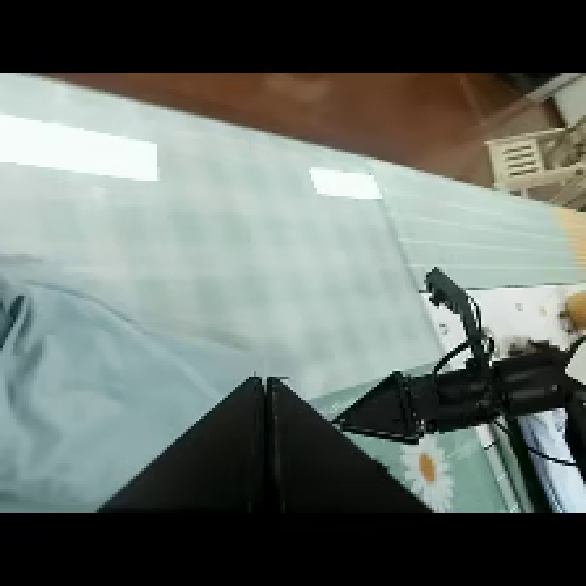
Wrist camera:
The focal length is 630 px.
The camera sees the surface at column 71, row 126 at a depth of 23.7 inches.
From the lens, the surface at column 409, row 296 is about 38.0 inches away.
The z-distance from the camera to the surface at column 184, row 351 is 23.4 inches.
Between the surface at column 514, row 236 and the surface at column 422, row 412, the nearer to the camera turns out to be the surface at column 422, row 412.
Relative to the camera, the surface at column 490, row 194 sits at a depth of 57.5 inches.
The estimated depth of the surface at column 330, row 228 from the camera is 34.4 inches.
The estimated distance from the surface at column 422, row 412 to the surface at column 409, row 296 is 16.0 inches.
